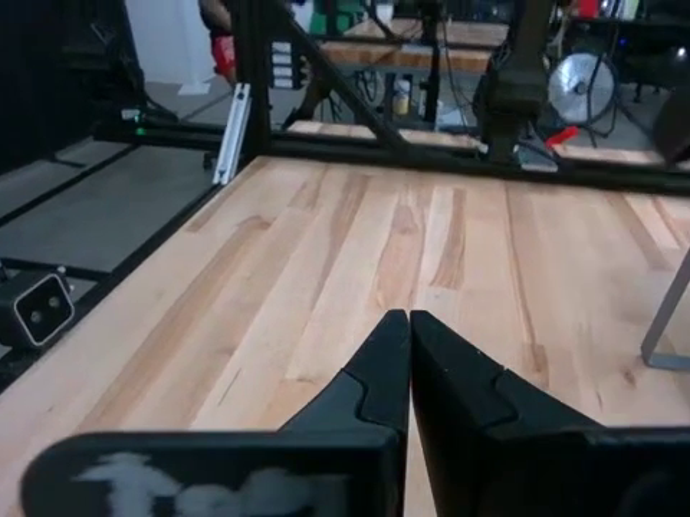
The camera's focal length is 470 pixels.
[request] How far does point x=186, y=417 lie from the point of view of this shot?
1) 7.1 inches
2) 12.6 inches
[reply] 2) 12.6 inches
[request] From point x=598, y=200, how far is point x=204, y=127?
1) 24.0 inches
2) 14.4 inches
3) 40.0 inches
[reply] 1) 24.0 inches
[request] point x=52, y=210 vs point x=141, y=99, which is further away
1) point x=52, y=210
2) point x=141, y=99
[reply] 1) point x=52, y=210
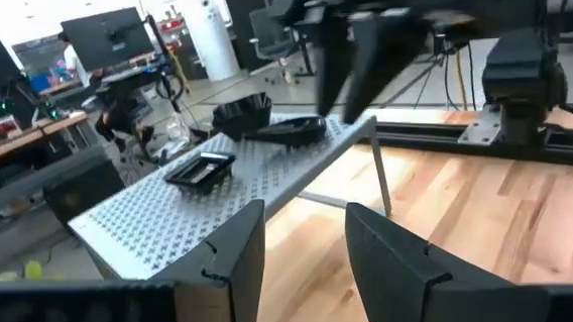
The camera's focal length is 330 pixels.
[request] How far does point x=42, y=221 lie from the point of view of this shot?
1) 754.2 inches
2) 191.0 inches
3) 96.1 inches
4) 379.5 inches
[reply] 3) 96.1 inches
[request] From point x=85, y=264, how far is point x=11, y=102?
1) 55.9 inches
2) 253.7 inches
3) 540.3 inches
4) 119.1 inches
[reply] 1) 55.9 inches
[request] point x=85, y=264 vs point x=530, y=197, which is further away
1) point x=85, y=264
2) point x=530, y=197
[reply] 1) point x=85, y=264
